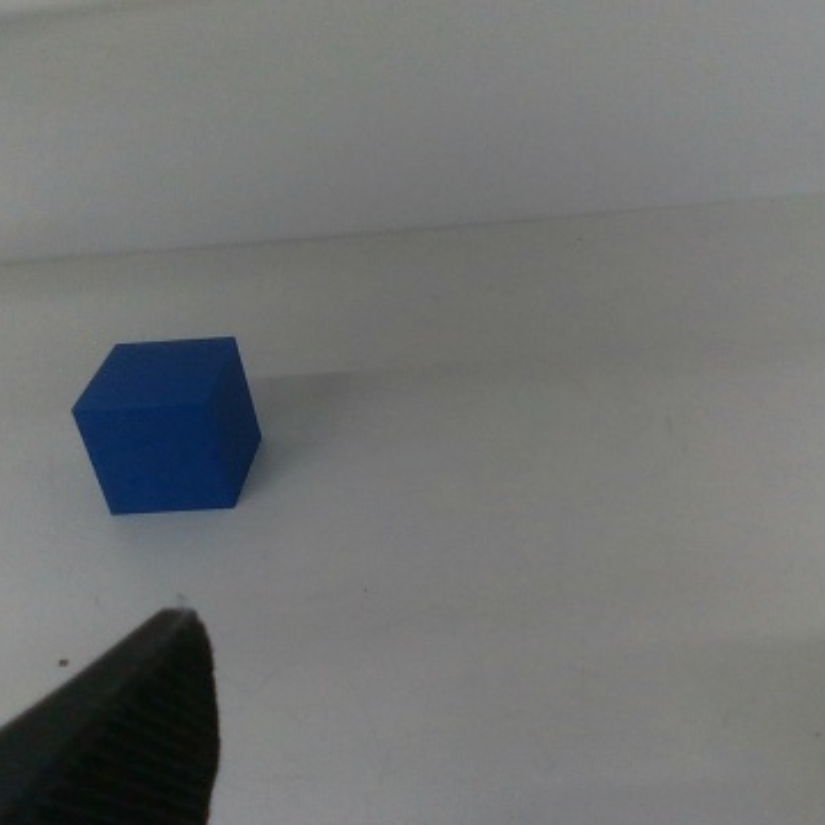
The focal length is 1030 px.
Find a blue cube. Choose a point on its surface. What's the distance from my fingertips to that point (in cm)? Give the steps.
Where the fingertips would meet: at (532, 687), depth ≈ 11.9 cm
Blue cube: at (161, 411), depth ≈ 39.0 cm
Ahead = object depth - fingertip depth = 39.0 - 11.9 = 27.1 cm
Right of the fingertips ≈ -12.4 cm
Down from the fingertips ≈ -3.1 cm
Total distance = √(ahead² + right² + down²) = √(27.1² + (-12.4)² + (-3.1)²) = 30.0 cm
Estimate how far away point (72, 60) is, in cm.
60.5
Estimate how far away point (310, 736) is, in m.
0.314
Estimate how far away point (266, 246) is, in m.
0.645
